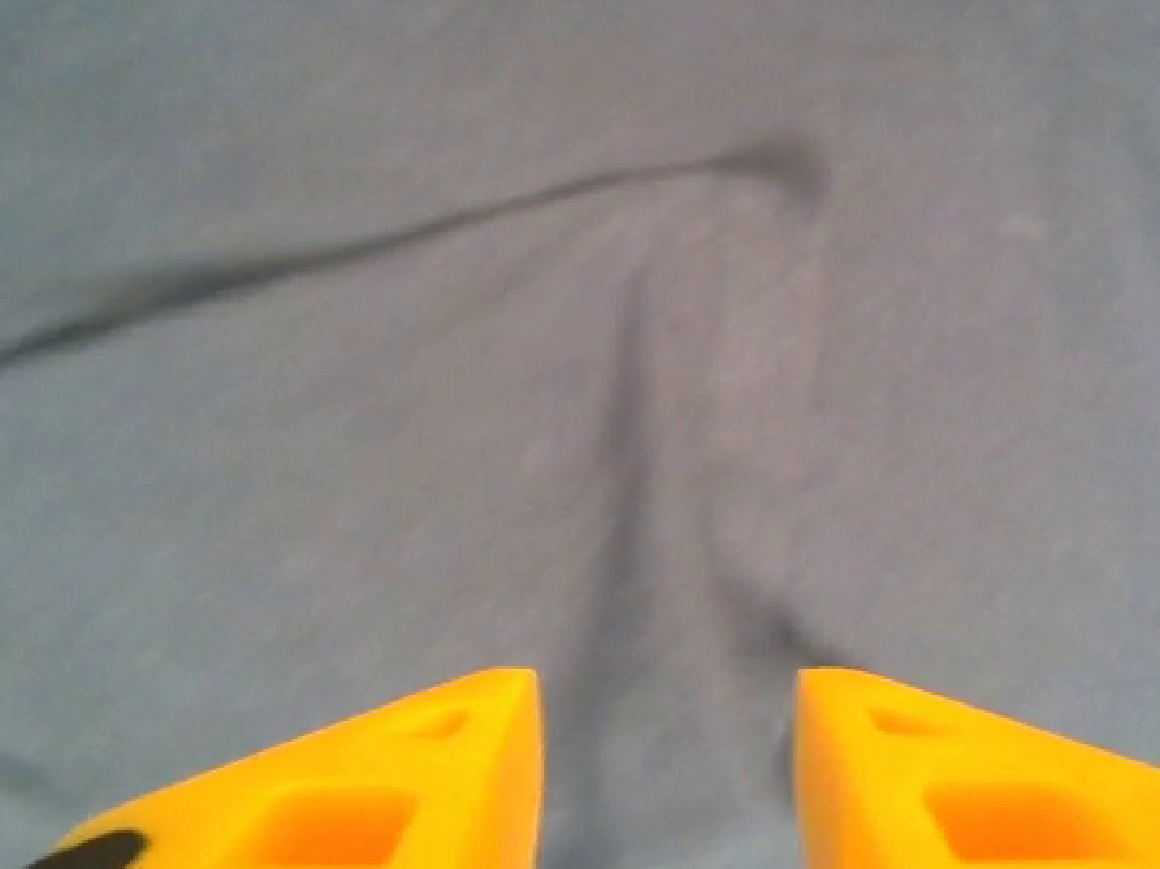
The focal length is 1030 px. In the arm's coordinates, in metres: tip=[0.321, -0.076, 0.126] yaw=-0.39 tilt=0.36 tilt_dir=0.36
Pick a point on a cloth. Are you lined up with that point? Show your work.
Cloth: at (664, 209)
Spot straight below the gripper: (512, 404)
Gap right in the picture ≈ 0.030 m
Gap up in the picture ≈ 0.036 m
Picture right, in the arm's axes = (cos(yaw), sin(yaw)) = (cos(-0.39), sin(-0.39)) = (0.925, -0.380)
Picture up, in the arm's axes = (-sin(yaw), cos(yaw)) = (0.380, 0.925)
Move = gap right × picture right + gap up × picture up = 0.030 × (0.925, -0.380) + 0.036 × (0.380, 0.925) = (0.041, 0.022) m
Goal = tip + move = (0.321, -0.076) + (0.041, 0.022) = (0.362, -0.054) m
Length of the move = √(0.041² + 0.022²) = 0.047 m
Lined up (within 0.02 m)? 0.047 ≥ 0.02, so no
